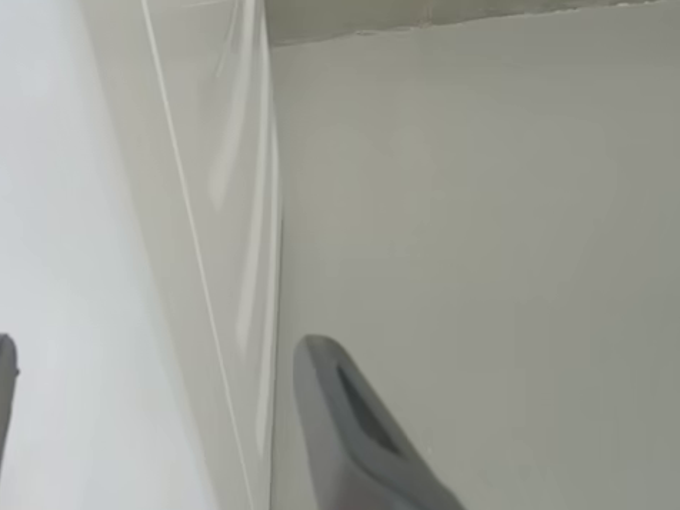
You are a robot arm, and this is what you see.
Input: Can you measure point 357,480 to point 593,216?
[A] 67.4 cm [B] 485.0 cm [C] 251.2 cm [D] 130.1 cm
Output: A
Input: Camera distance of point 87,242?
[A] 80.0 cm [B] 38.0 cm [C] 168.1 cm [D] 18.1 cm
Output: D
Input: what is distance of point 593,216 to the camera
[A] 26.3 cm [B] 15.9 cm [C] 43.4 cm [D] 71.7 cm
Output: D
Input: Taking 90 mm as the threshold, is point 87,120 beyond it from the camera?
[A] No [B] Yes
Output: B
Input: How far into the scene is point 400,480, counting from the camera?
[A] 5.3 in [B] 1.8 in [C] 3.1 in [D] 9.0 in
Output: C
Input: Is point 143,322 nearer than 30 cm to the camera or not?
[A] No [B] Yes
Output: B
